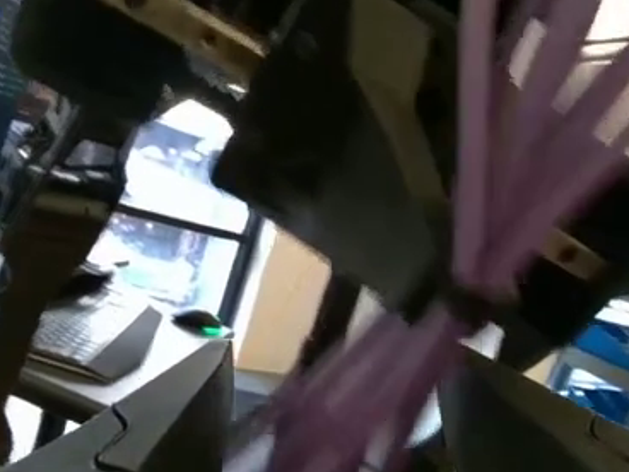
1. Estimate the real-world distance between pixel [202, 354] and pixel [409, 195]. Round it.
about 2 in
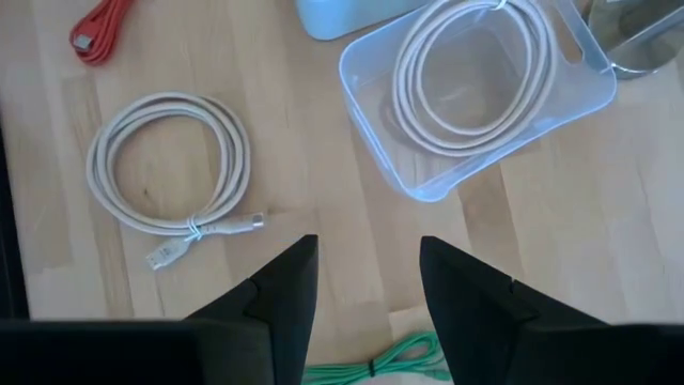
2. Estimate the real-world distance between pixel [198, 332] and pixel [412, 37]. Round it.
about 12 in
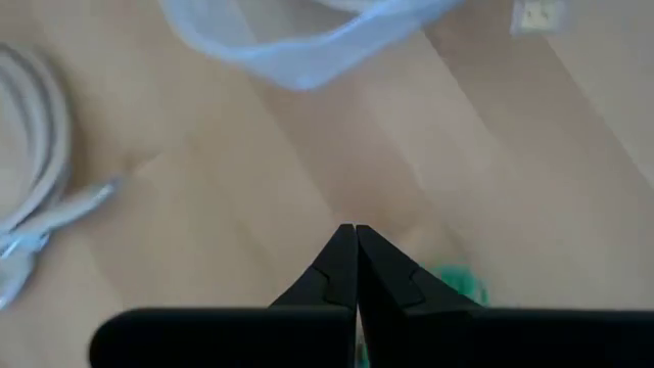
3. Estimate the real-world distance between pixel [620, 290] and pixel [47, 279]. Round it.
about 13 in
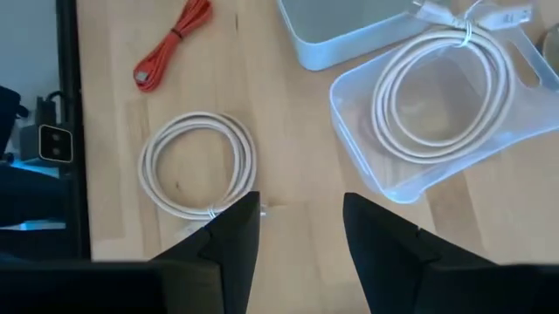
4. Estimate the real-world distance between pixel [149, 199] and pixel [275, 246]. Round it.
about 7 in
